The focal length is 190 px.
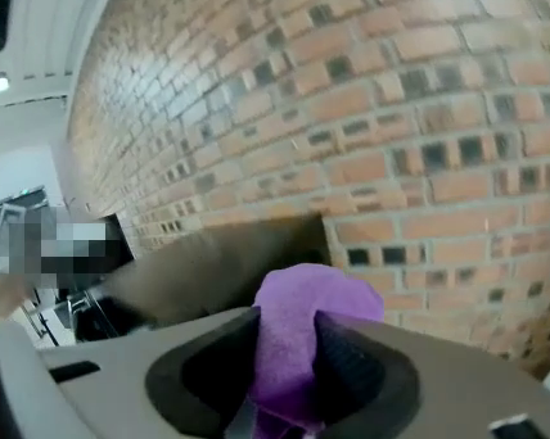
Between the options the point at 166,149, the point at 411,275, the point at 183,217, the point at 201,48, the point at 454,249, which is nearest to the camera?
the point at 454,249

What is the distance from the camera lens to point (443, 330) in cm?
33.6

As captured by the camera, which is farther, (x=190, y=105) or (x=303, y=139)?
(x=190, y=105)

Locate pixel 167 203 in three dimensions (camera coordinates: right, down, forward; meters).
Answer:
(-0.417, -0.060, 0.700)

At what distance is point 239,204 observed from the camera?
1.672 feet

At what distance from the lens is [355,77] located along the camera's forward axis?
0.272 metres

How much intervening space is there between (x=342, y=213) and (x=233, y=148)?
11.82 inches

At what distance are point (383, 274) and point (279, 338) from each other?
367 millimetres

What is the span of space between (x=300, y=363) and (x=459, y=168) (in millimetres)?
366

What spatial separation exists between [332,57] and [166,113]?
527 millimetres

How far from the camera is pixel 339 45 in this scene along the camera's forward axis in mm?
259

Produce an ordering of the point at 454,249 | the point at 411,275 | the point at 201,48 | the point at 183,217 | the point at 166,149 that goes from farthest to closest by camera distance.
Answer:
the point at 183,217 > the point at 166,149 > the point at 201,48 > the point at 411,275 > the point at 454,249

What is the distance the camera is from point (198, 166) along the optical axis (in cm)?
53.8

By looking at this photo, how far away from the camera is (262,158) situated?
42.3 cm

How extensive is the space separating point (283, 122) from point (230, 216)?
293 millimetres

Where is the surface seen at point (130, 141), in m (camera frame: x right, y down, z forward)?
(-0.650, -0.342, 0.720)

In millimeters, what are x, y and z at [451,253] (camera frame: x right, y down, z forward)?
(335, 68, 287)

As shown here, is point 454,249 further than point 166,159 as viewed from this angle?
No

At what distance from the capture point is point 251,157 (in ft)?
1.436

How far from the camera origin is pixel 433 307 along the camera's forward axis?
1.106 feet

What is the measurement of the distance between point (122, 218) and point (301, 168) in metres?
1.276

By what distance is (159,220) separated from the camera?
31.03 inches

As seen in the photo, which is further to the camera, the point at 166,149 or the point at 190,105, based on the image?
the point at 166,149
